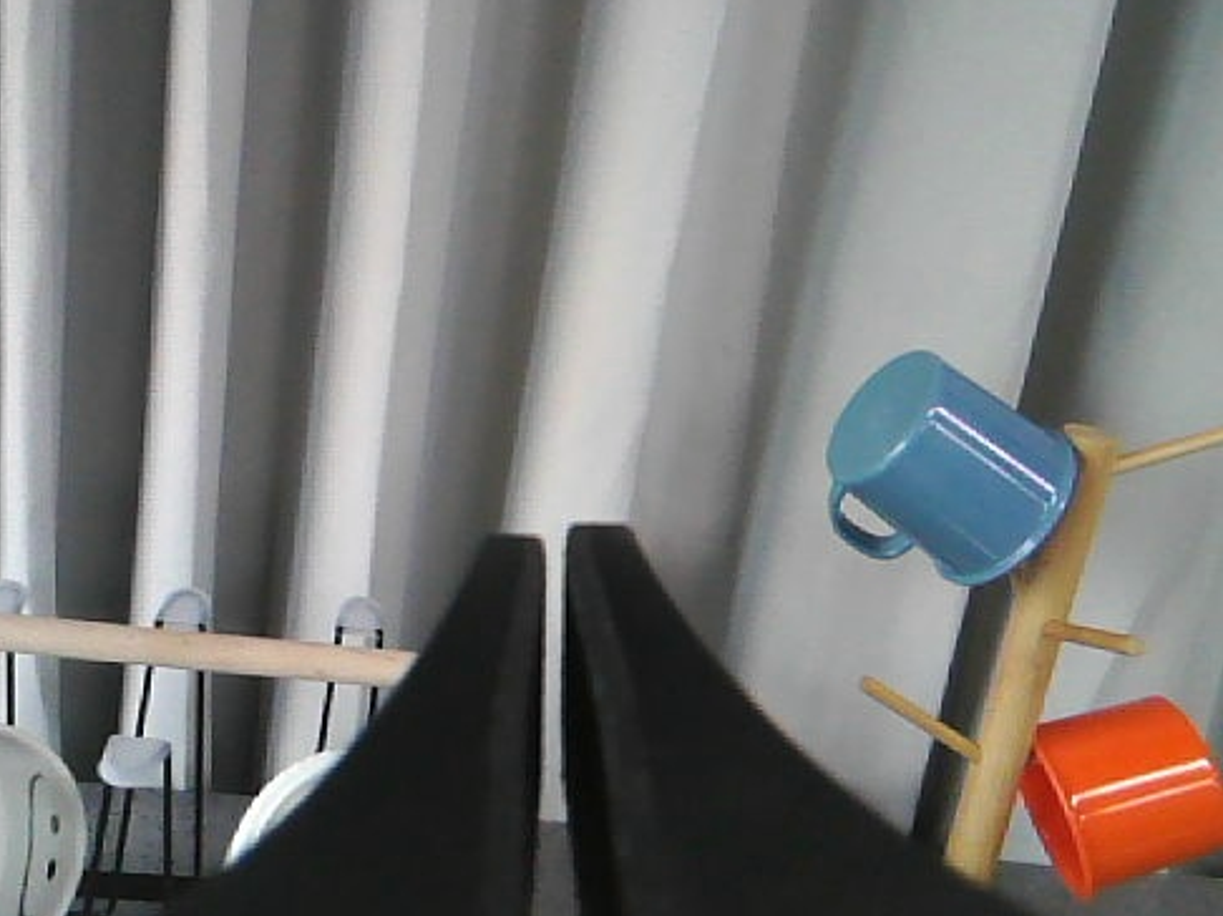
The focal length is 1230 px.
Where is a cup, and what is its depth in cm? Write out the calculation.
Pixel: (970, 484)
Opposite edges: (841, 417), (1042, 542)
Span in the image = sqrt((1042 - 841)^2 + (542 - 417)^2) = 237 px
True span: about 9.5 cm
Depth = focal length * true span / span in the image = 1230 * 9.5 / 237 = 49.3 cm
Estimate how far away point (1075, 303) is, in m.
0.618
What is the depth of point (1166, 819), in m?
0.519
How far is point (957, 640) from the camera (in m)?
0.629
